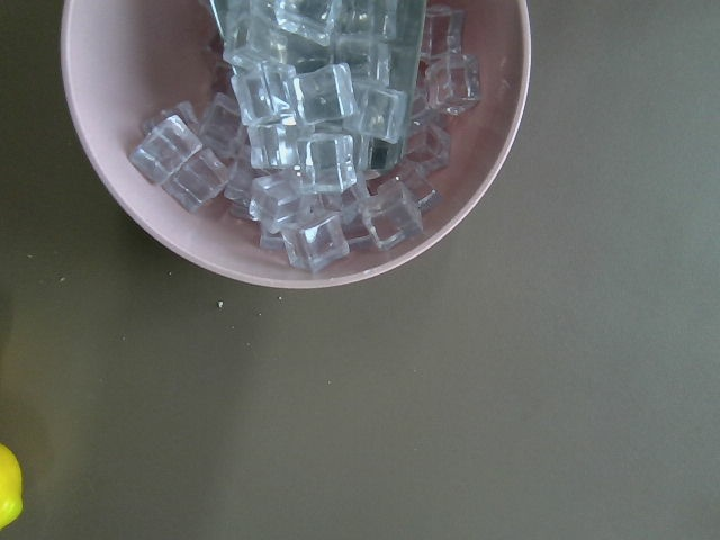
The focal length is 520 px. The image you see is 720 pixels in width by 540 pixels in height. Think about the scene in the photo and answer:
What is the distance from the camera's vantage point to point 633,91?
31.9 cm

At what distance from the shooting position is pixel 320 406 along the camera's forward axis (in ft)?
1.086

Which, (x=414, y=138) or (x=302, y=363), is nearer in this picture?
(x=414, y=138)

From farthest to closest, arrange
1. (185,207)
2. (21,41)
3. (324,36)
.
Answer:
(21,41) > (185,207) > (324,36)

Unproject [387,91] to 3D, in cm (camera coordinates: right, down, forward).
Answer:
(1.1, -7.8, 22.9)

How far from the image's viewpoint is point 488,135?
24.8 centimetres

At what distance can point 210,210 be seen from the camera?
276 millimetres

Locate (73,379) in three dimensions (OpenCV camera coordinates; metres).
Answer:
(-0.182, 0.070, 0.328)

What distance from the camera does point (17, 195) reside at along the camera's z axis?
0.320 metres

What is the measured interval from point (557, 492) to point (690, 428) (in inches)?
3.74

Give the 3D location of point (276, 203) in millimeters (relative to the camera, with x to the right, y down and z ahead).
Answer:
(-40, -30, 241)

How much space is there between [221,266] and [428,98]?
5.23 inches

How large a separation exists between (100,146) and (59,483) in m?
0.232

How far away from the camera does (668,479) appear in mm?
337

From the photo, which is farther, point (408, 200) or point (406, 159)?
point (406, 159)

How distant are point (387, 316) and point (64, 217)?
0.688 feet

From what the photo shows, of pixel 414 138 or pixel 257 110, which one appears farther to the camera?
pixel 414 138

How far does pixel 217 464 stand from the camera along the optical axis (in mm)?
333

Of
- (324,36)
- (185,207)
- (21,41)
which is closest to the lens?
(324,36)

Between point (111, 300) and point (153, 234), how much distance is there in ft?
0.415

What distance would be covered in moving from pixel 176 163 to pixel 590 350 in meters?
0.268

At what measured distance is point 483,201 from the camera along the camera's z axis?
32.3cm

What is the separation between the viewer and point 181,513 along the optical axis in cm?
33.5
